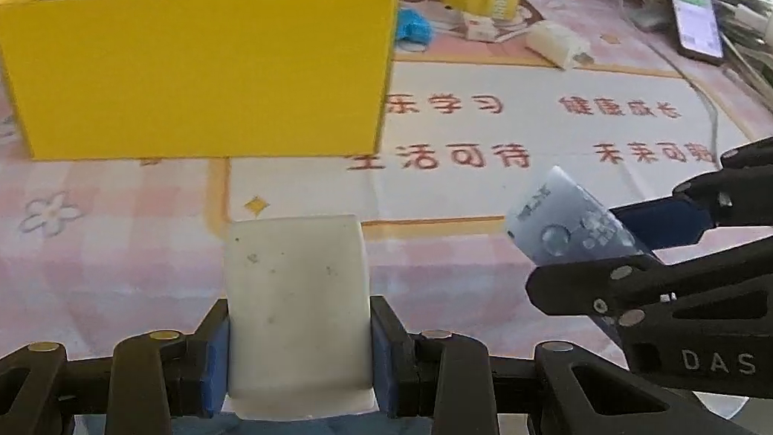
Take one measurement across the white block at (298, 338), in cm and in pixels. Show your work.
Actual span ≈ 5.0 cm
Edges: (291, 218), (303, 420)
Apparent span = √((303 − 291)² + (420 − 218)²) = 202 px
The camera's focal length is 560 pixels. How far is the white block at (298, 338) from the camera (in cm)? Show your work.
Distance = focal length × actual span ÷ apparent span = 560 × 5.0 ÷ 202 = 13.9 cm
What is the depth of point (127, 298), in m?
0.30
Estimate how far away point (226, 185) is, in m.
0.34
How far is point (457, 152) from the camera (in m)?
0.37
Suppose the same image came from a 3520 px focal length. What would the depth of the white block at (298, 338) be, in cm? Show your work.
Distance = focal length × actual span ÷ apparent span = 3520 × 5.0 ÷ 202 = 87.1 cm
